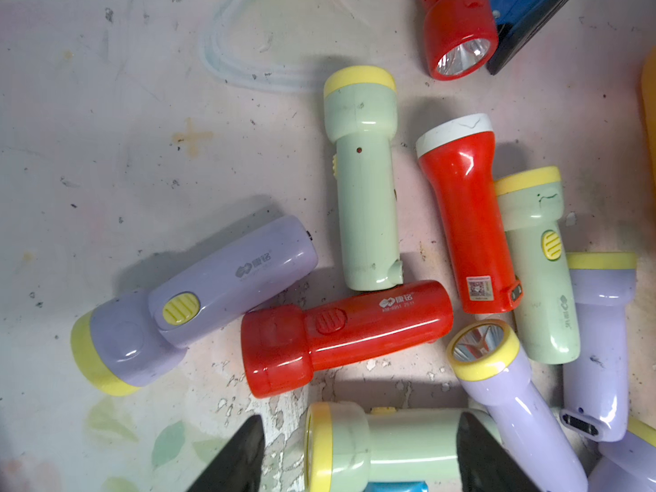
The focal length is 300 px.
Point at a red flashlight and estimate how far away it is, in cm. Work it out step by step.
Position in the image: (296, 343)
Endpoints: (243, 357), (453, 315)
Apparent span = sqrt((453 - 243)**2 + (357 - 315)**2) = 214 px
Actual span ~ 11.9 cm
Depth = focal length * actual span / apparent span = 300 * 11.9 / 214 = 16.7 cm
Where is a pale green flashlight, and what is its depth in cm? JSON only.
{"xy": [359, 88], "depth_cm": 16.9}
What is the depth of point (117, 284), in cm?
18.2
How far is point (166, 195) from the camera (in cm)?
19.0
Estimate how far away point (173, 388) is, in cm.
18.6
